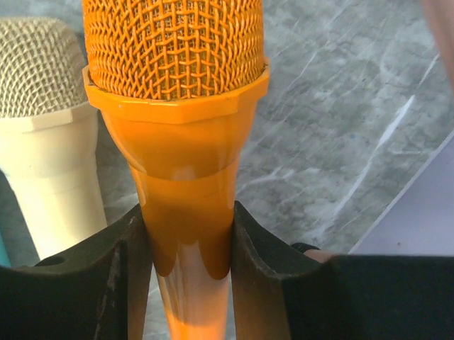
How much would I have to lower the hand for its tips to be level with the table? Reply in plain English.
To bring its tips level with the table, the hand must descend 1.0 in.
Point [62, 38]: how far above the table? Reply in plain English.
Relative to the table, the height of point [62, 38] is 1.3 in.
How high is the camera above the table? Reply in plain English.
The lens's height over the table is 6.1 in.
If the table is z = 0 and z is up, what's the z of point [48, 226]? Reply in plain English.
Point [48, 226] is 1.5 in above the table.
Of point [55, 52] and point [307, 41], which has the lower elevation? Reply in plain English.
Of point [55, 52] and point [307, 41], point [307, 41] is lower.
